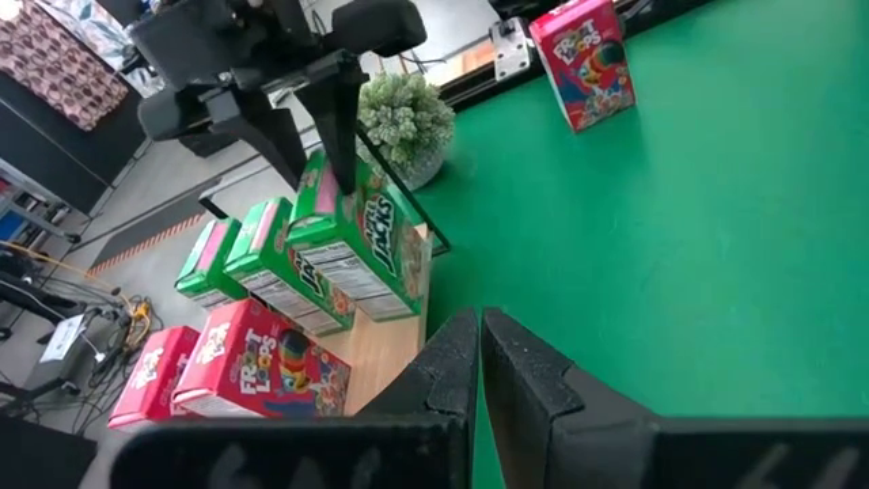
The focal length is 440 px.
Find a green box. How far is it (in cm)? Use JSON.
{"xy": [269, 269], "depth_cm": 35.1}
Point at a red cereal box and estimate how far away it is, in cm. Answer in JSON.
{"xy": [143, 406], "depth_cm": 29.4}
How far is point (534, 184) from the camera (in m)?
0.48
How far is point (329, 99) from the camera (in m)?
0.27
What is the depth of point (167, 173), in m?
4.14
